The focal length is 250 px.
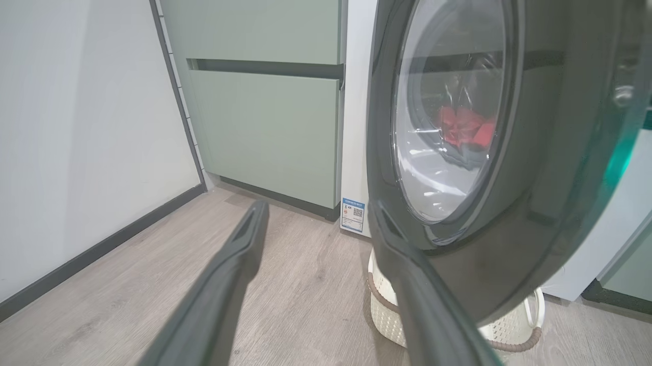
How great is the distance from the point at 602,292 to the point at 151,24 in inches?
55.62

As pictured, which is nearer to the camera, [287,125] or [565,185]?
[565,185]

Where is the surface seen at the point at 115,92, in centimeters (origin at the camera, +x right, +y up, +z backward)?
(-61.1, 29.3, -70.0)

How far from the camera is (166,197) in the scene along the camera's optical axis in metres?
0.952

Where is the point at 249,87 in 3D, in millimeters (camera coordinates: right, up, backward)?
(-223, 312, -727)

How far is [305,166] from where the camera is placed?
30.41 inches

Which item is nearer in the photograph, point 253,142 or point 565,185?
point 565,185

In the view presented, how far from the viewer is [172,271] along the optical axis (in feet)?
2.393

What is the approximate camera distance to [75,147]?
2.148 feet

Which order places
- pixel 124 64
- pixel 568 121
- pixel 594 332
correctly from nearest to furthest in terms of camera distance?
pixel 568 121, pixel 594 332, pixel 124 64

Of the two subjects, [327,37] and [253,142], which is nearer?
[327,37]

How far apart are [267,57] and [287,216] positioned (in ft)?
1.746

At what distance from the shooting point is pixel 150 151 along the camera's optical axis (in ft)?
2.775

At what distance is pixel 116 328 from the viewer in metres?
0.579

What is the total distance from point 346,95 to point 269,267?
0.521 m

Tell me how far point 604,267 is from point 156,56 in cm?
131.2

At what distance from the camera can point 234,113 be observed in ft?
2.656

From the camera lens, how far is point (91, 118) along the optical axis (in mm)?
668

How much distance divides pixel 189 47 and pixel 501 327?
111.2 centimetres

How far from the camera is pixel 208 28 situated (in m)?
0.687

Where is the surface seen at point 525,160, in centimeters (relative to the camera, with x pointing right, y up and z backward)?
(7.9, 1.3, -9.7)

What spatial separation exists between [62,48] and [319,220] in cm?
84.6

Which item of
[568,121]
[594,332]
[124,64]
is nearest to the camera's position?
[568,121]
